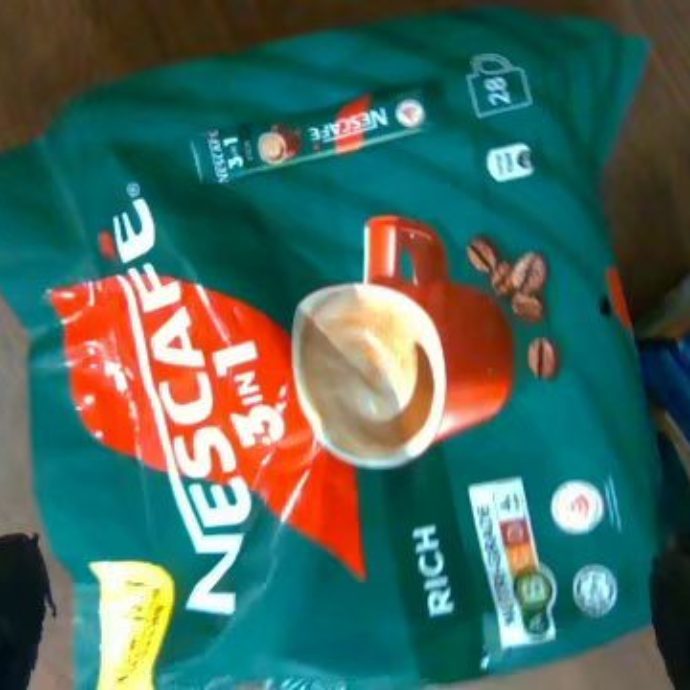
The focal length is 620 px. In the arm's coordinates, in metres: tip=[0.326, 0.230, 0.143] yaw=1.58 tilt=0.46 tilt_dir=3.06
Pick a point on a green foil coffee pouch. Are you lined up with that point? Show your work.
Green foil coffee pouch: pixel (288, 240)
Spot straight below the gripper: (342, 466)
Error right in the picture ~ -0.017 m
Error up in the picture ~ 0.065 m
Picture right, in the arm's axes = (cos(yaw), sin(yaw)) = (cos(1.58), sin(1.58)) = (-0.009, 1.000)
Picture up, in the arm's axes = (-sin(yaw), cos(yaw)) = (-1.000, -0.009)
Move = error right * picture right + error up * picture up = -0.017 * (-0.009, 1.000) + 0.065 * (-1.000, -0.009) = (-0.065, -0.018) m
New position = tip + move = (0.326, 0.230) + (-0.065, -0.018) = (0.261, 0.212) m
Length of the move = sqrt((-0.065)**2 + (-0.018)**2) = 0.067 m
Lined up (within 0.02 m)? 0.067 >= 0.02, so no
